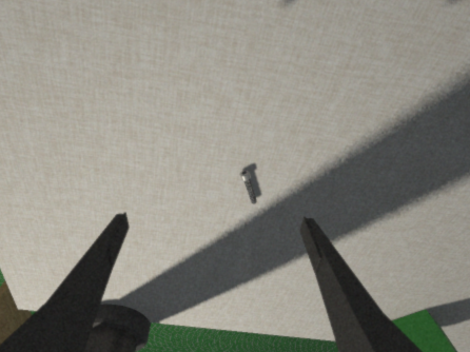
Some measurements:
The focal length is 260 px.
the bolt depth value ... 20.9 centimeters
gripper-closest of the point at column 398, row 234 and the cube ... the point at column 398, row 234
gripper lateral delta to the bolt ... 2.6 centimeters right
TCP to the point at column 208, row 91 along tool axis ... 8.7 centimeters
